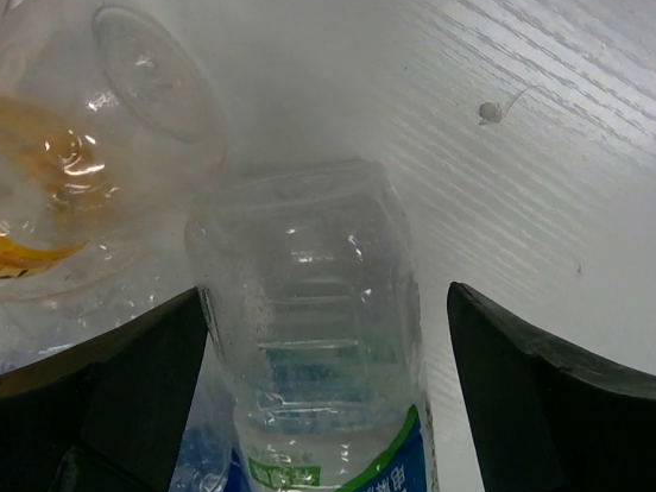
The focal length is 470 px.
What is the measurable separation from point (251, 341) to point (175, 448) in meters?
0.04

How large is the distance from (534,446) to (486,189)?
0.10 meters

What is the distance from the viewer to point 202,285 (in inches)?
6.03

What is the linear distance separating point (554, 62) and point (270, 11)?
0.10 meters

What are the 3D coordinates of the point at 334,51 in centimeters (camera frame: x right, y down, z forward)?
(0.2, -6.6, 15.7)

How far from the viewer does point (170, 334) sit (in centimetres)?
11.6

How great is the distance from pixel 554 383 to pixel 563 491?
0.02 m

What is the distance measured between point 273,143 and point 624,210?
0.13 metres

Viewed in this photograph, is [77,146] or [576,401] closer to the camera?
[576,401]

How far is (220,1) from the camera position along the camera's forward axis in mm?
156

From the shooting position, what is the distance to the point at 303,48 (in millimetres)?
158

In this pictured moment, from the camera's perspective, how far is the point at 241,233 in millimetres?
152

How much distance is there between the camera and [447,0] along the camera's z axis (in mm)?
147

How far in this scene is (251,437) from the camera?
0.14 m

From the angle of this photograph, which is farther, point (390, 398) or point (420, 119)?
point (420, 119)

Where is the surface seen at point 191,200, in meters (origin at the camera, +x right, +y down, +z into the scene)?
(-0.052, -0.017, 0.180)

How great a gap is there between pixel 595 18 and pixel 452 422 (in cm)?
16.3

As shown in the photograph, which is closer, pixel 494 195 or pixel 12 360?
pixel 494 195

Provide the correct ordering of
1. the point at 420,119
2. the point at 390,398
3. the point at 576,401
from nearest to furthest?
the point at 576,401 < the point at 390,398 < the point at 420,119

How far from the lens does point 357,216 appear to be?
15.5cm

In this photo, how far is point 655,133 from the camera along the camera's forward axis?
15.3cm

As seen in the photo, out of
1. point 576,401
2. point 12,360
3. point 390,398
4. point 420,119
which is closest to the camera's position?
point 576,401

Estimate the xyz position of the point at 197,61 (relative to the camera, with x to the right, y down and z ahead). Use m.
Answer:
(-0.045, -0.065, 0.163)
